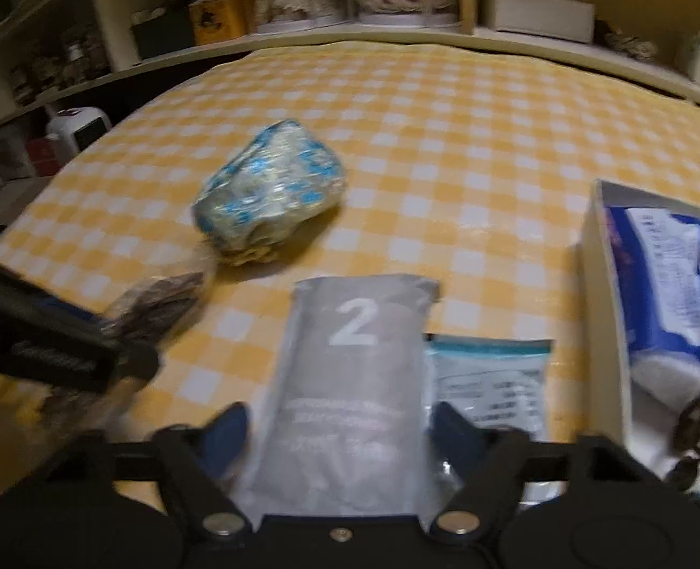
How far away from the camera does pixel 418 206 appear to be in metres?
0.262

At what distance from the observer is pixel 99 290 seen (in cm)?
23.1

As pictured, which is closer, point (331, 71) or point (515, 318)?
point (515, 318)

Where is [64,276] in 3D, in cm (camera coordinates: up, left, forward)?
(0.9, 21.0, 24.0)

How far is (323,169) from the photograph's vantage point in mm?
232

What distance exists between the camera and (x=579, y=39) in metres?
0.479

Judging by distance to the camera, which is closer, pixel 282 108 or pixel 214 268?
pixel 214 268

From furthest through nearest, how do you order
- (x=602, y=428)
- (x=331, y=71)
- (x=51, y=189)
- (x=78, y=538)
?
(x=331, y=71)
(x=51, y=189)
(x=602, y=428)
(x=78, y=538)

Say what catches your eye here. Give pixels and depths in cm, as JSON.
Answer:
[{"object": "blue-and-white packet", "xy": [669, 281], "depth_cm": 14.4}]

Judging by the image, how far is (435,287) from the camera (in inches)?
8.20

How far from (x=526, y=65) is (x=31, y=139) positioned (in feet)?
4.431

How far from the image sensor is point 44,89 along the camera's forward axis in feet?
2.713

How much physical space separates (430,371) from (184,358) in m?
0.125

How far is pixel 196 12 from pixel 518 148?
0.659 meters

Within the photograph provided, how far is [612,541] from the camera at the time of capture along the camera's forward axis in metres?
0.041

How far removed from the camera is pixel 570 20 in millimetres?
462

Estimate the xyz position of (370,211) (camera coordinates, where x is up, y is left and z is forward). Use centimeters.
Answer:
(4.8, -1.4, 26.2)

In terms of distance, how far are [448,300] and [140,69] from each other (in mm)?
785
